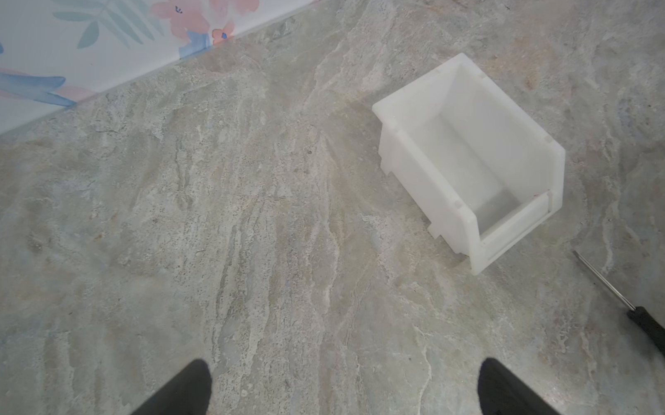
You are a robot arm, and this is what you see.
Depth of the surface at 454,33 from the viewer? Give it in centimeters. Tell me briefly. 39.2 cm or so.
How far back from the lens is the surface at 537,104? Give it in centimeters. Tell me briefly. 34.0 cm.
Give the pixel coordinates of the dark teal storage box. I don't see the dark teal storage box anywhere in the frame.
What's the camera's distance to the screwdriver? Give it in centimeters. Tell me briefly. The depth is 24.2 cm.
